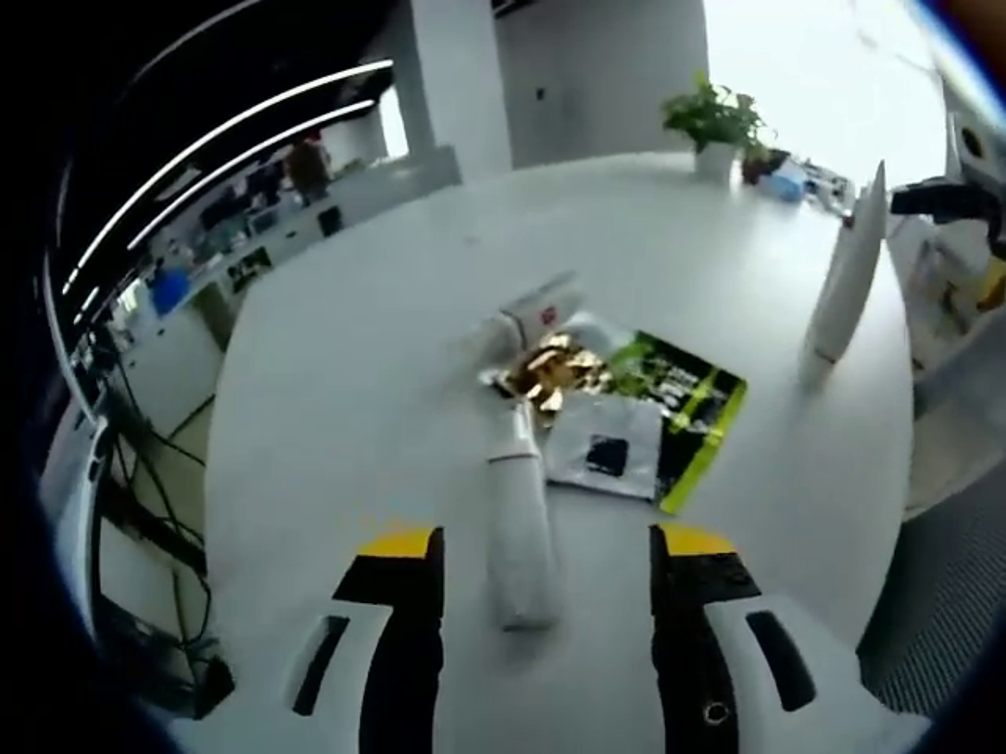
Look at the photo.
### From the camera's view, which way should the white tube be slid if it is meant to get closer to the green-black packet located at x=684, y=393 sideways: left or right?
right

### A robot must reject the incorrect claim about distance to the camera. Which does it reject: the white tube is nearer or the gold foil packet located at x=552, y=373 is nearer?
the gold foil packet is nearer

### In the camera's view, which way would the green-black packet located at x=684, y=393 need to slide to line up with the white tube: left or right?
left

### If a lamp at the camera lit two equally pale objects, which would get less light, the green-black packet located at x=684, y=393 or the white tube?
the green-black packet

